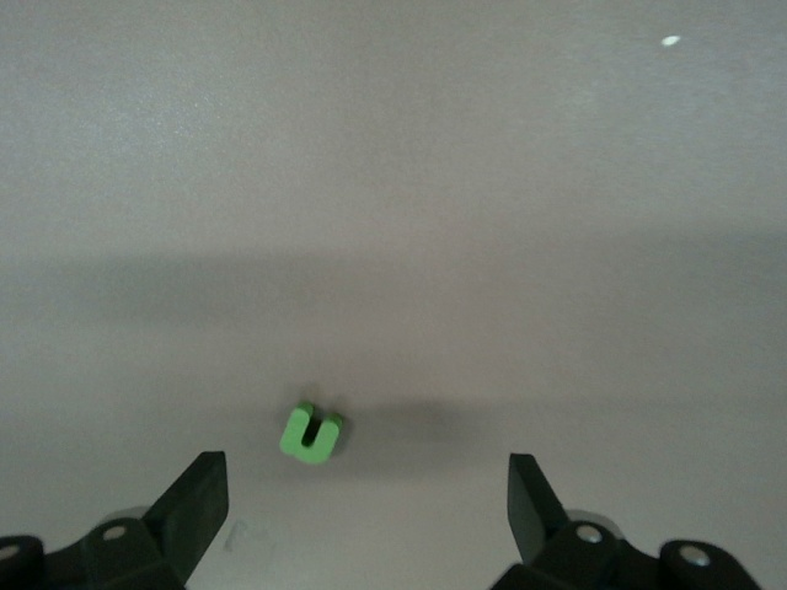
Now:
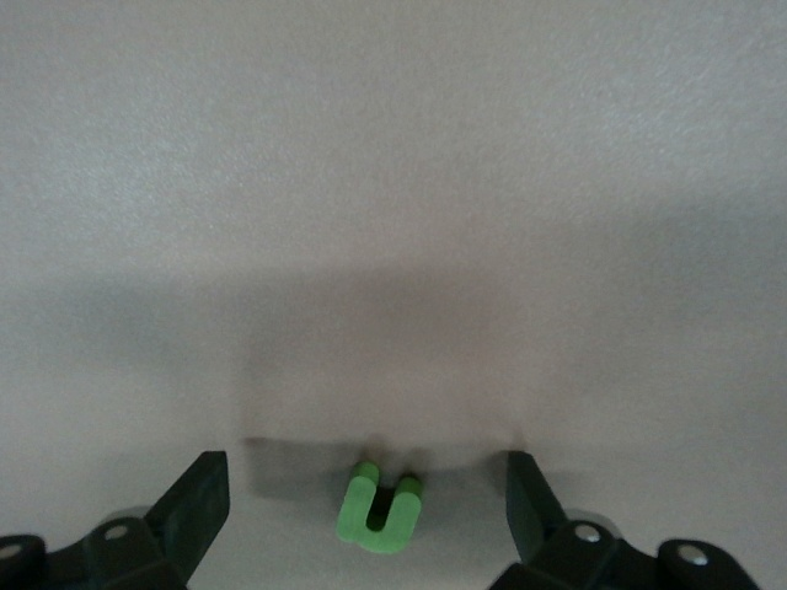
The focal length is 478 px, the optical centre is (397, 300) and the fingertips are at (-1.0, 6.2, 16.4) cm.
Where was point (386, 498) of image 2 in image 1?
[316, 425]
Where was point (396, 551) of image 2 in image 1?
[321, 461]
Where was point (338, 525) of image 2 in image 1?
[281, 442]
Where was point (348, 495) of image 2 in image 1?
[289, 422]
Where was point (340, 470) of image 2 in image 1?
[285, 404]
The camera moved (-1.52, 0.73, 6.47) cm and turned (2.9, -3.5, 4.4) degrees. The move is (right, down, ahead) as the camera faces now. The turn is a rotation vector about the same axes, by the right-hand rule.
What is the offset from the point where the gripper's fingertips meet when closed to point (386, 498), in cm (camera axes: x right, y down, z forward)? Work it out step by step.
In image 1: (316, 425)
Lens distortion: small
Corrected for the turn = (316, 425) rotated by (-2.9, 3.5, -4.4) degrees = (356, 455)
Shift in y = 455 - 498 = -43 px
Pixels from centre = 455 - 300 = 155 px
Depth = (focal length · move down - pixels from centre · move ahead) / shift = (478 · 0.73 - 155 · 6.47) / (-43) = (348.94 - 1002.85) / (-43) = -653.91 / (-43) = 15.2 cm
Right of the camera = (x - centre x) · depth / focal length = (386 - 397) · 15.2 / 478 = -0.3 cm
Down from the camera = (y - centre y) · depth / focal length = (498 - 300) · 15.2 / 478 = 6.3 cm
From the fingertips = (right, down, depth) - fingertips = (-0.3, 6.3, 15.2) - (-1.0, 6.2, 16.4) = (0.7, 0.1, -1.2) cm
Between the fingers? yes
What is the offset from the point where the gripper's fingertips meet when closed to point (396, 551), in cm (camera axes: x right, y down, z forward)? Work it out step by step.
In image 1: (321, 461)
Lens distortion: small
Corrected for the turn = (321, 461) rotated by (-2.9, 3.5, -4.4) degrees = (363, 492)
Shift in y = 492 - 551 = -59 px
Pixels from centre = 492 - 300 = 192 px
Depth = (focal length · move down - pixels from centre · move ahead) / shift = (478 · 0.73 - 192 · 6.47) / (-59) = (348.94 - 1242.24) / (-59) = -893.3 / (-59) = 15.1 cm
Right of the camera = (x - centre x) · depth / focal length = (396 - 397) · 15.1 / 478 = 0.0 cm
Down from the camera = (y - centre y) · depth / focal length = (551 - 300) · 15.1 / 478 = 7.9 cm
From the fingertips = (right, down, depth) - fingertips = (0.0, 7.9, 15.1) - (-1.0, 6.2, 16.4) = (1.0, 1.7, -1.3) cm
Between the fingers? maybe
